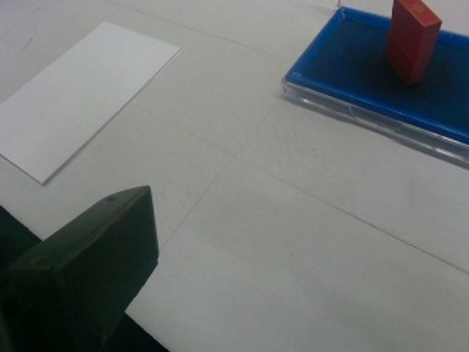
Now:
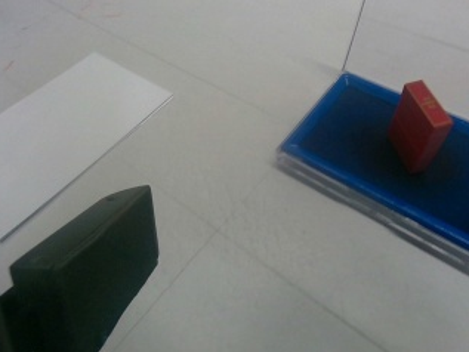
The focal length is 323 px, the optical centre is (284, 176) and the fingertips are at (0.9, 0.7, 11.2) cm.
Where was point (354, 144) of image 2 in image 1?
[354, 67]
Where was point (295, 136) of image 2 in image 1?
[297, 66]
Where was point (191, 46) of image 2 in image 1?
[194, 6]
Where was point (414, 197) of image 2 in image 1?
[414, 105]
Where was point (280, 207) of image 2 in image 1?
[290, 131]
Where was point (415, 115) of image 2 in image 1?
[405, 22]
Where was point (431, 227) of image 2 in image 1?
[431, 128]
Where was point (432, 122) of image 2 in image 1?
[422, 22]
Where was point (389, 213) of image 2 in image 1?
[393, 124]
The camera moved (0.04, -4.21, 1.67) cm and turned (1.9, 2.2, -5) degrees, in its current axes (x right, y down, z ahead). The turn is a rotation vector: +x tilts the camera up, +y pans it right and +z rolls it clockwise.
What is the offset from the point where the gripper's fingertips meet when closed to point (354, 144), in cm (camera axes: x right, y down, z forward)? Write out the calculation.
Match in image 1: (354, 67)
Lens distortion: small
Corrected for the turn = (354, 67) rotated by (-1.9, -2.2, 5) degrees = (349, 85)
Shift in y = 85 - 144 = -59 px
Pixels from centre = 85 - 176 = -91 px
Depth = (focal length * move down - pixels from centre * move ahead) / shift = (323 * (-4.21) - (-91) * 1.67) / (-59) = (-1359.83 - (-151.97)) / (-59) = -1207.86 / (-59) = 20.5 cm
Right of the camera = (x - centre x) * depth / focal length = (354 - 284) * 20.5 / 323 = 4.4 cm
Down from the camera = (y - centre y) * depth / focal length = (144 - 176) * 20.5 / 323 = -2.0 cm
From the fingertips = (right, down, depth) - fingertips = (4.4, -2.0, 20.5) - (0.9, 0.7, 11.2) = (3.5, -2.7, 9.3) cm
Between the fingers? no
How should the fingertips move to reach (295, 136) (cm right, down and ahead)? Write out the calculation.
Match in image 1: (297, 66)
Lens distortion: small
Corrected for the turn = (297, 66) rotated by (-1.9, -2.2, 5) degrees = (293, 79)
Shift in y = 79 - 136 = -57 px
Pixels from centre = 79 - 176 = -97 px
Depth = (focal length * move down - pixels from centre * move ahead) / shift = (323 * (-4.21) - (-97) * 1.67) / (-57) = (-1359.83 - (-161.99)) / (-57) = -1197.84 / (-57) = 21.0 cm
Right of the camera = (x - centre x) * depth / focal length = (295 - 284) * 21.0 / 323 = 0.7 cm
Down from the camera = (y - centre y) * depth / focal length = (136 - 176) * 21.0 / 323 = -2.6 cm
From the fingertips = (right, down, depth) - fingertips = (0.7, -2.6, 21.0) - (0.9, 0.7, 11.2) = (-0.2, -3.3, 9.8) cm
Between the fingers? no
